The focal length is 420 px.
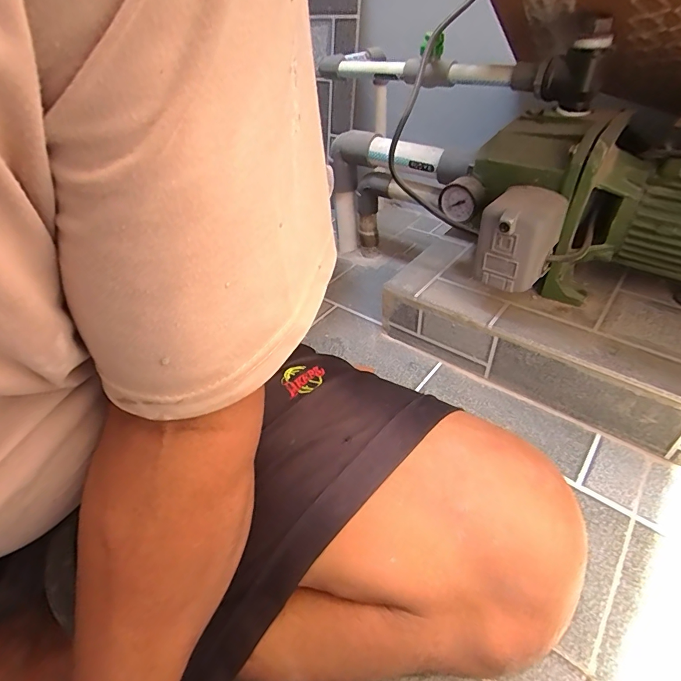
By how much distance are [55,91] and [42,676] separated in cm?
40.9

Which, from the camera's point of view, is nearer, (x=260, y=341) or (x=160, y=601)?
(x=260, y=341)

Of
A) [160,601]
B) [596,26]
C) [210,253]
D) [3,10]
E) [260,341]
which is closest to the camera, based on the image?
[3,10]

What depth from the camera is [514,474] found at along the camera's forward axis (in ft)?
0.817

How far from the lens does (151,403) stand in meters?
0.190

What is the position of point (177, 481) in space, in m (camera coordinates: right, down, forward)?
(-0.082, 0.070, 0.210)

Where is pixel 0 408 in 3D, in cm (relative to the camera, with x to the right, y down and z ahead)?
(-16.7, 3.3, 20.5)

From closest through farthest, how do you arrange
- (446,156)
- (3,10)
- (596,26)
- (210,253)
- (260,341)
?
1. (3,10)
2. (210,253)
3. (260,341)
4. (596,26)
5. (446,156)

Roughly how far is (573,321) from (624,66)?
335mm

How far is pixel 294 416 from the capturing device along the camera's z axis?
28.8 cm

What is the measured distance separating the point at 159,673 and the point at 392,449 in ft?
0.573

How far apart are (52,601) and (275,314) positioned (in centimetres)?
26.0

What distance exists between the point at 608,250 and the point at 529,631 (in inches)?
16.43

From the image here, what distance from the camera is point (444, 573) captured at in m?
0.231

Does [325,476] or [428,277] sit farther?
[428,277]

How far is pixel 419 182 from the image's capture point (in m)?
0.634

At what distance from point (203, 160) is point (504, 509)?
0.753 ft

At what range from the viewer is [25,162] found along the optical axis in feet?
0.379

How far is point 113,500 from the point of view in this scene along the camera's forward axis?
0.219m

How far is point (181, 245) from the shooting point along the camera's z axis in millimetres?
139

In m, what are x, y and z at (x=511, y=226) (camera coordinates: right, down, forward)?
(0.167, -0.111, 0.410)

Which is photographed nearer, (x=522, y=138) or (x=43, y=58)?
(x=43, y=58)

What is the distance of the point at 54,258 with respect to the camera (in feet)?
0.489
